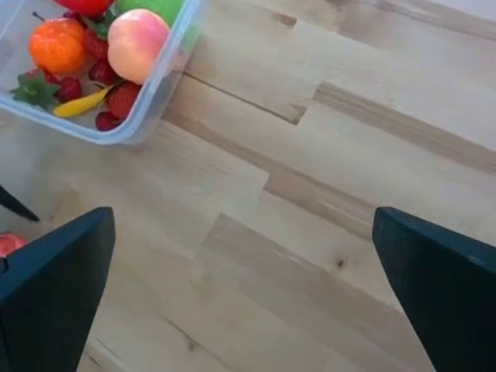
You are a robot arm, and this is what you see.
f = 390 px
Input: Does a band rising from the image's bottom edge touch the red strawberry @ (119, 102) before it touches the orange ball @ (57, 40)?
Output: yes
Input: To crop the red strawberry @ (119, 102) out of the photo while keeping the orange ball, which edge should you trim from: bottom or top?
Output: bottom
